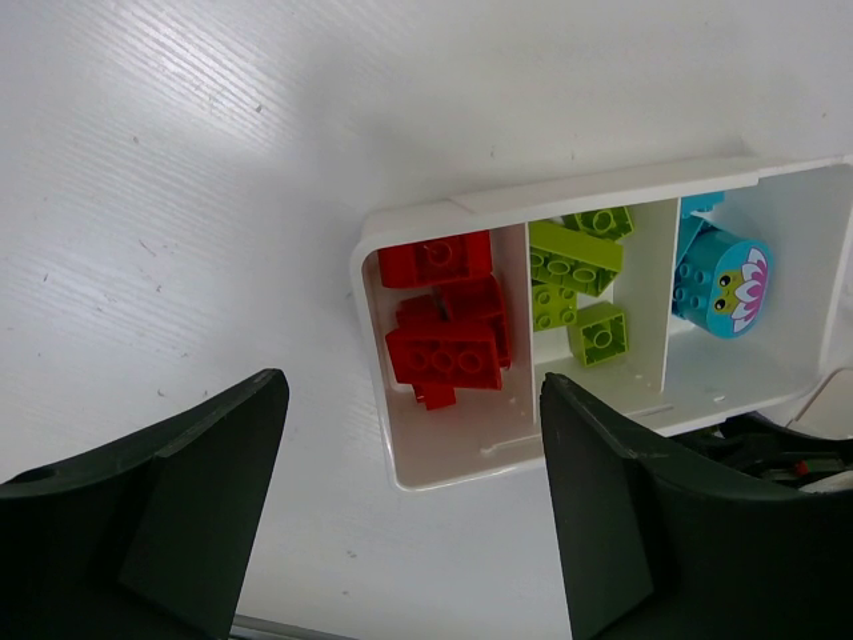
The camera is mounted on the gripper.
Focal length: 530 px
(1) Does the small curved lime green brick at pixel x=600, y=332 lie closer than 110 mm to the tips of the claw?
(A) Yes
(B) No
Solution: (B) No
